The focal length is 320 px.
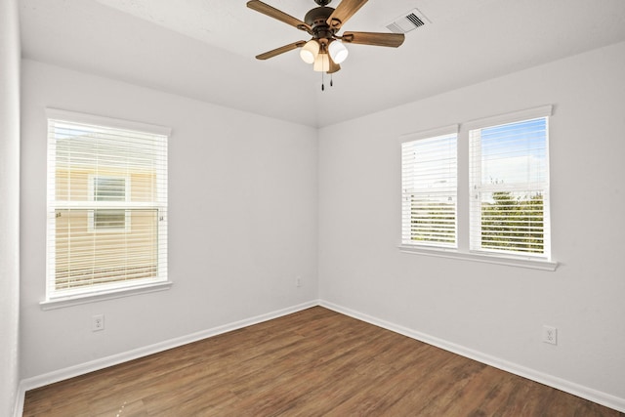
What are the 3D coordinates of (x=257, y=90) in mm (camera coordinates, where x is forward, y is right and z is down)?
(3570, -619, -1326)

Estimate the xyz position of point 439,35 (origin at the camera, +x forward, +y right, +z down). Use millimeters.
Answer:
(2645, 1059, -1437)

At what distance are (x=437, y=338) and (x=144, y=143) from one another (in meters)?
3.56

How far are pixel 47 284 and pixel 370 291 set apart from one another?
10.6 feet

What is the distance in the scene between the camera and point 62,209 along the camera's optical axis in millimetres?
2668

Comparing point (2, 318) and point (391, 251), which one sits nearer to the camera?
point (2, 318)

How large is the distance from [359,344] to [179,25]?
3.37 meters

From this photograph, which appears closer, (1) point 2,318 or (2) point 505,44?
(1) point 2,318

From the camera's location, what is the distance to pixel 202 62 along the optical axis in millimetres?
2998

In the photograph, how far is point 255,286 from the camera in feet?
12.9

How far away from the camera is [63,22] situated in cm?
231

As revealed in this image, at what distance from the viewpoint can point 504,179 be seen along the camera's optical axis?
2.89m

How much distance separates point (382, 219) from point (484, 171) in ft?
4.12

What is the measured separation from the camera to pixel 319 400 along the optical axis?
2.37m

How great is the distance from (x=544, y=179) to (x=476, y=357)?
1731mm

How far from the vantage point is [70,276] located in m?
2.71

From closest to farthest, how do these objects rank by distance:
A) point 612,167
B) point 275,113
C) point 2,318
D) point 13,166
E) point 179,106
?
point 2,318 → point 13,166 → point 612,167 → point 179,106 → point 275,113

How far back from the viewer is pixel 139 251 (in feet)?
10.2

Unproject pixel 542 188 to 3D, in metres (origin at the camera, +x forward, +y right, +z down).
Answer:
(2.67, 1.93, -0.16)

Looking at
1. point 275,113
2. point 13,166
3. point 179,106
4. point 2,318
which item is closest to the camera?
point 2,318

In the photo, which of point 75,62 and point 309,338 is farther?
point 309,338

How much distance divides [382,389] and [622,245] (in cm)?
206

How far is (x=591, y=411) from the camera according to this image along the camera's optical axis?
2.24m
